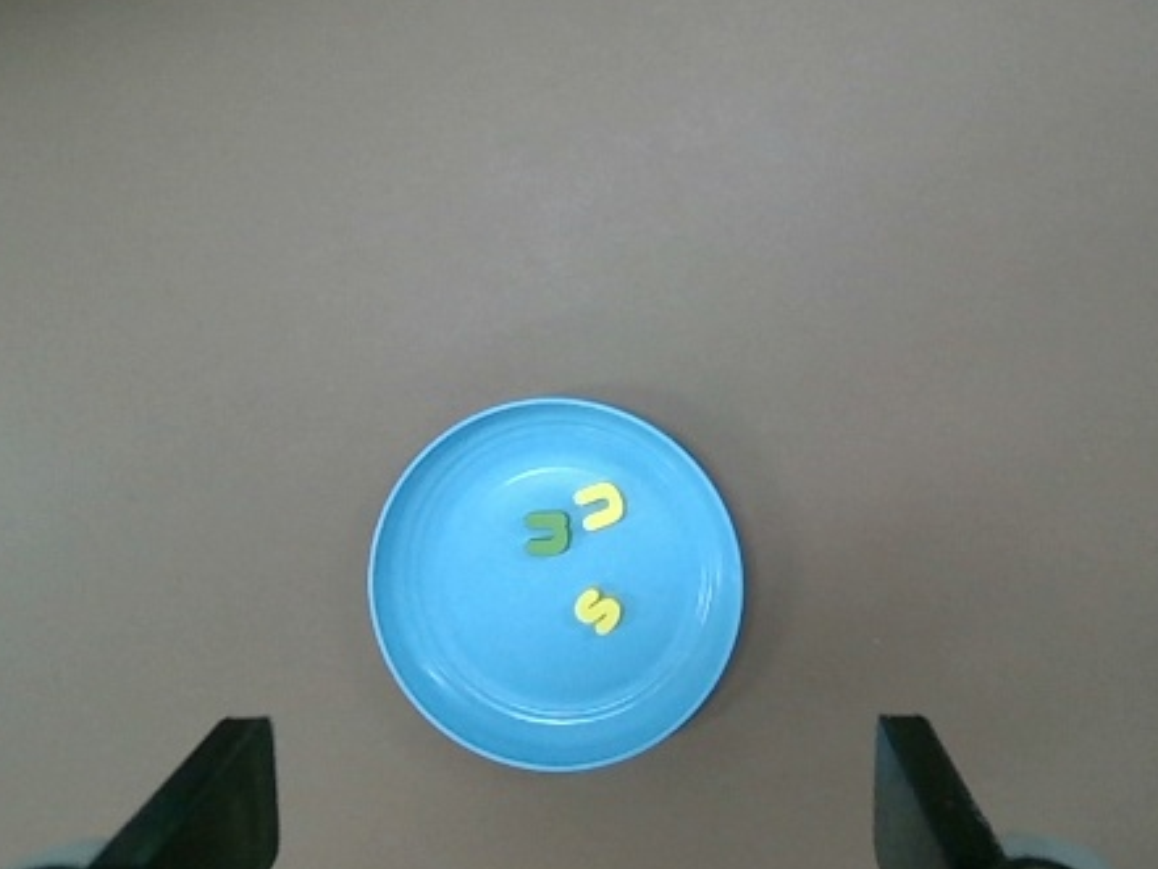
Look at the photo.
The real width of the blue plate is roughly 19.8cm.
